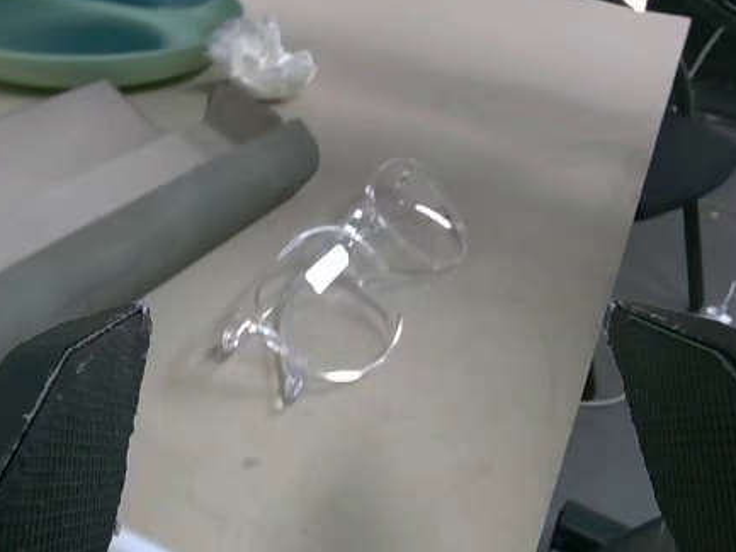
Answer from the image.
> Between point (609, 143) and point (274, 539), which is nearer the lens?
point (274, 539)
> From the camera, how far is point (243, 335) in centimeters? Leave out the unit.
22.3
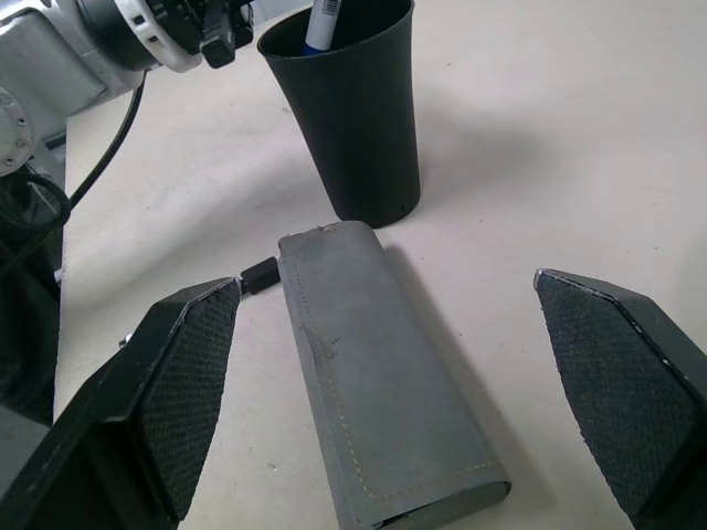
> Between point (503, 226) and point (454, 349), which is nearer the lens?
point (454, 349)
> From the camera, how far is point (491, 245) in centimeters? Leave out the unit.
23.7
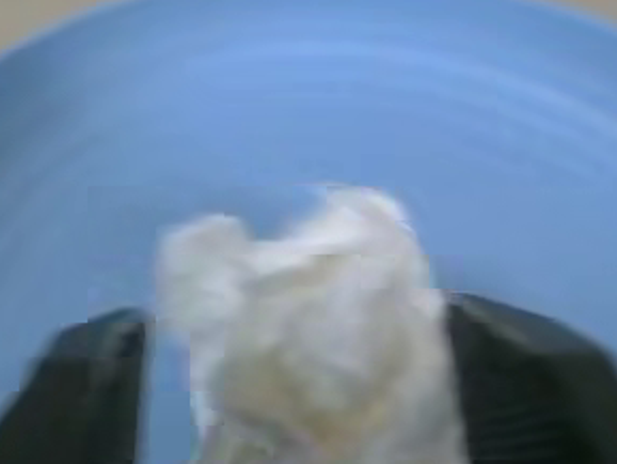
> Between the crumpled white paper at (314, 398) and point (547, 63), which is nearer the lens?
crumpled white paper at (314, 398)
> From the camera, how far is point (376, 255) in centimeters? Leave out the unit.
12.3
